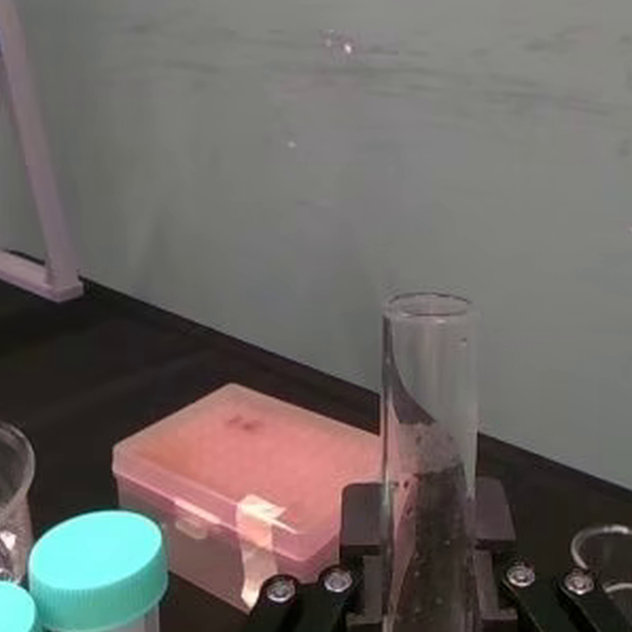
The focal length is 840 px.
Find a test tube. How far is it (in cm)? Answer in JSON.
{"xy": [98, 565], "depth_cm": 21.3}
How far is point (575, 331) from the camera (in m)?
0.780
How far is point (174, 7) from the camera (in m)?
1.028
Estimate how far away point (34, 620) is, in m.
0.196
